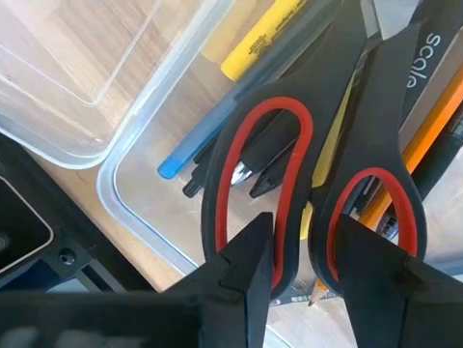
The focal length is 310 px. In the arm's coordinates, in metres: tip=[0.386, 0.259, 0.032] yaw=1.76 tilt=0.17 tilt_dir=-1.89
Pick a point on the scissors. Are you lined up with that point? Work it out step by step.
Scissors: pixel (308, 93)
Spot straight below the gripper: (304, 226)
Gap right in the picture ≈ 0.000 m
Gap up in the picture ≈ 0.046 m
Picture right, in the arm's axes = (cos(yaw), sin(yaw)) = (cos(1.76), sin(1.76)) = (-0.188, 0.982)
Picture up, in the arm's axes = (-sin(yaw), cos(yaw)) = (-0.982, -0.188)
Move = gap right · picture right + gap up · picture up = 0.000 · (-0.188, 0.982) + 0.046 · (-0.982, -0.188) = (-0.045, -0.009) m
Goal = tip + move = (0.386, 0.259) + (-0.045, -0.009) = (0.341, 0.250) m
Length of the move = √((-0.045)² + (-0.009)²) = 0.046 m
Lined up (within 0.02 m)? 0.046 ≥ 0.02, so no
